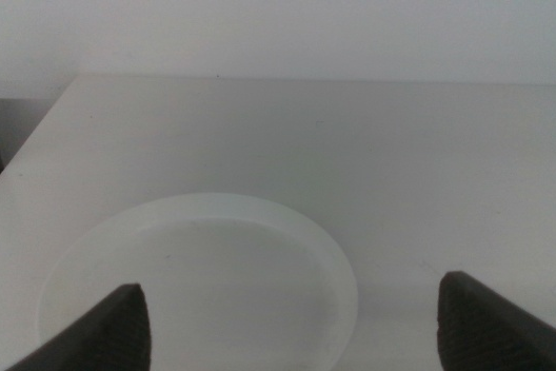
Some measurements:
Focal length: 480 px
would 30 cm of forward travel leave the gripper short of the white bowl near x=199, y=278
1: No 2: Yes
1

Is the white bowl near x=199, y=278 to the gripper's left or to its right?
1: right 2: left
2

